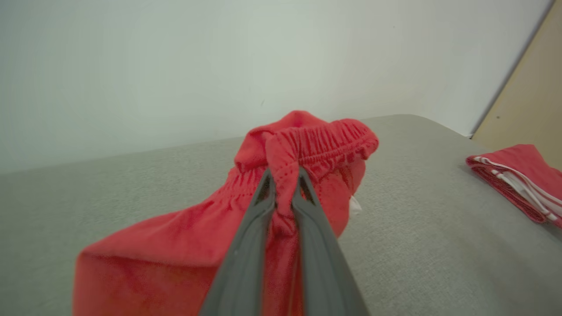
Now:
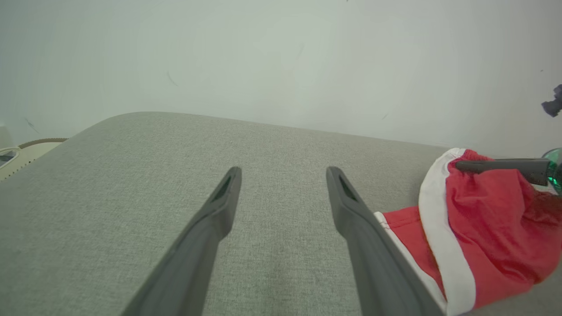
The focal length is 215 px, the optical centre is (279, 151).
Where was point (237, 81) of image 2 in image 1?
[56, 107]
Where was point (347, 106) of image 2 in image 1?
[215, 110]
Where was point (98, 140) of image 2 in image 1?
out of view
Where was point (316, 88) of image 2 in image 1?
[170, 97]
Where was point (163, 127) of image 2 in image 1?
out of view
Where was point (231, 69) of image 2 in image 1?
[39, 93]
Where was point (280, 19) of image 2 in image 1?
[88, 19]
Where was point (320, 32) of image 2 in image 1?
[150, 30]
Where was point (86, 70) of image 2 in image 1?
out of view
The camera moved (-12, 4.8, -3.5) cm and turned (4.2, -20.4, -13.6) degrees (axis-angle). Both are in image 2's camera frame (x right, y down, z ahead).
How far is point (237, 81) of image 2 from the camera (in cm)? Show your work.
Same point in image 1: (56, 107)
Lens distortion: too large to triangulate
Depth ≈ 52.1 cm
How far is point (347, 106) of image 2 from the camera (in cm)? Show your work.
Same point in image 1: (215, 110)
Lens distortion: small
With the camera's turn undone = (215, 110) rotated by (-4.2, 20.4, 13.6) degrees = (302, 123)
Parallax in x = 302 − 347 = -45 px
Pixels from centre = 302 − 279 = 23 px
Depth = (focal length × move right − pixels from centre × move ahead) / parallax = (215 × (-12) − 23 × (-3.5)) / (-45) = (-2580 − (-80.5)) / (-45) = -2499.5 / (-45) = 55.5 cm
